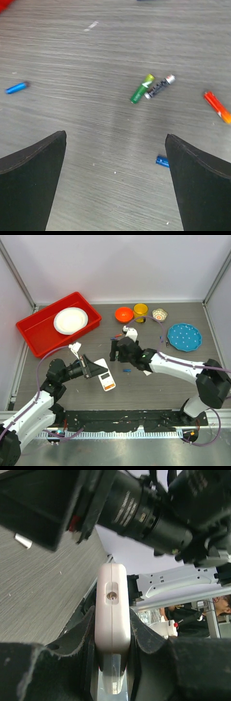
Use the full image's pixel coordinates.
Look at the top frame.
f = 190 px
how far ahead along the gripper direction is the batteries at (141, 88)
0.102 meters in the pointing direction.
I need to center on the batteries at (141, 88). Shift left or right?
Should be right.
